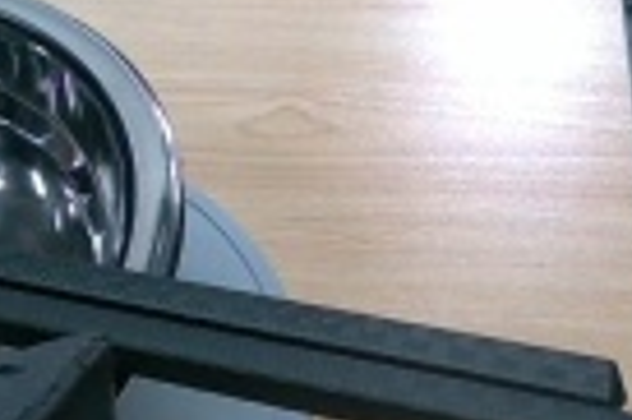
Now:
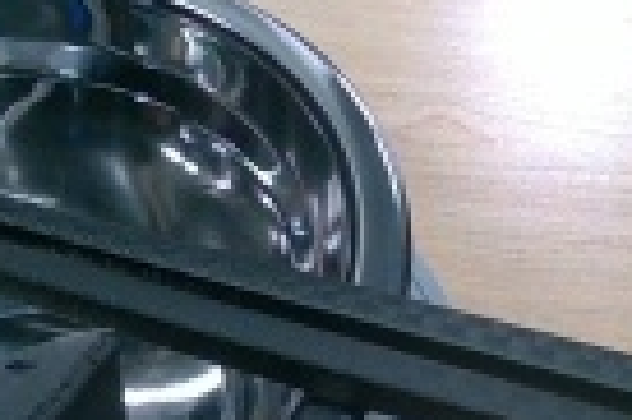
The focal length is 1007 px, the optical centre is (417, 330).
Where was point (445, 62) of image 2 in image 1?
[295, 55]
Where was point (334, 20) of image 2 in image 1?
[186, 21]
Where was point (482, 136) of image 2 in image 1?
[328, 125]
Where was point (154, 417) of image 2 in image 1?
out of view
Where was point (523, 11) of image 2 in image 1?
[376, 1]
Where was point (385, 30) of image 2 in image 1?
[236, 27]
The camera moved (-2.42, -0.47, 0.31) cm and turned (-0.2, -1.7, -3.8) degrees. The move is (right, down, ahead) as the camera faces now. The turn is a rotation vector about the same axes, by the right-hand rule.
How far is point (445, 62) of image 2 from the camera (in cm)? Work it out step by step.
Same point in image 1: (295, 55)
Lens distortion: small
Without the rotation = (295, 55) rotated by (0.2, 1.7, 3.8) degrees = (344, 46)
Shift in x = 344 − 445 = -101 px
Pixels from centre = 344 − 417 = -73 px
Depth = (focal length × move right − pixels from centre × move ahead) ÷ shift = (1007 × (-2.42) − (-73) × 0.31) ÷ (-101) = (-2436.94 − (-22.63)) ÷ (-101) = -2414.31 ÷ (-101) = 23.9 cm
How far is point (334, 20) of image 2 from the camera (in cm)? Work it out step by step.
Same point in image 1: (186, 21)
Lens distortion: small
Without the rotation = (186, 21) rotated by (0.2, 1.7, 3.8) degrees = (238, 5)
Shift in x = 238 − 334 = -96 px
Pixels from centre = 238 − 417 = -179 px
Depth = (focal length × move right − pixels from centre × move ahead) ÷ shift = (1007 × (-2.42) − (-179) × 0.31) ÷ (-96) = (-2436.94 − (-55.49)) ÷ (-96) = -2381.45 ÷ (-96) = 24.8 cm
